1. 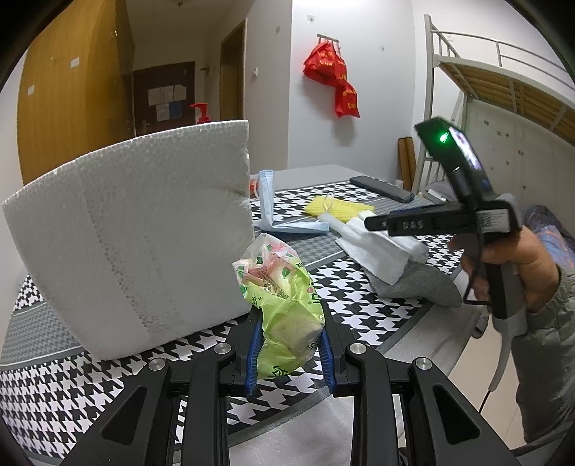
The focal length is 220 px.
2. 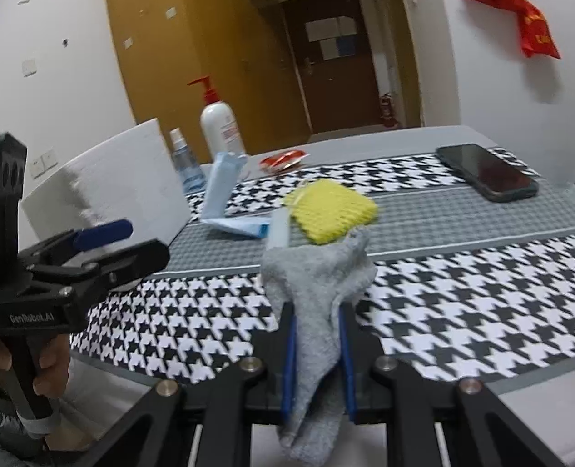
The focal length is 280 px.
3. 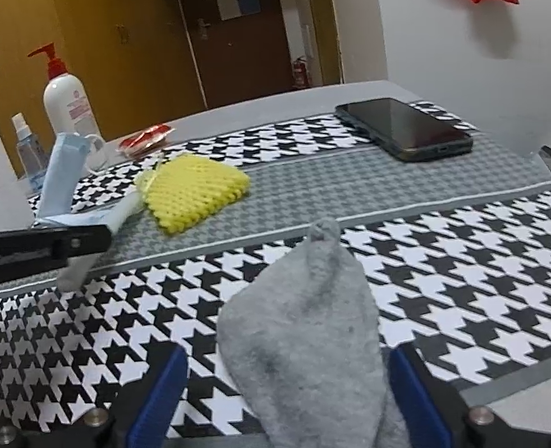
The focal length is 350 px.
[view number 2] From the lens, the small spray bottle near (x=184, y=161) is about 20.0 inches away.
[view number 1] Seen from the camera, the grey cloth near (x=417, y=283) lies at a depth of 8.2 inches.
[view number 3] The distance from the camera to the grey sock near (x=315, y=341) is 4.7 inches.
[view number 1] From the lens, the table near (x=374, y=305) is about 8.3 inches away.
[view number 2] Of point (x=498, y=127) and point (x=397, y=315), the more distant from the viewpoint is point (x=498, y=127).
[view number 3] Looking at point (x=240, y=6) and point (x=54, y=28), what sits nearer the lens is point (x=54, y=28).
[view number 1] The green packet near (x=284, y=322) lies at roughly 3.6 inches from the camera.
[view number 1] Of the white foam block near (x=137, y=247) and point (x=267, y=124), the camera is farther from point (x=267, y=124).
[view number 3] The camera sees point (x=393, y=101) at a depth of 14.5 inches.
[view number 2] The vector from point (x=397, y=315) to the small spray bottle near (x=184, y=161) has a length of 18.8 inches.
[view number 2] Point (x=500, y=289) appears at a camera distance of 5.9 inches.
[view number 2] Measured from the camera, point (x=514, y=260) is 6.5 inches away.
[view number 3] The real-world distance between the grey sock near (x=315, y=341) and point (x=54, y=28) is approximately 64.9 inches.
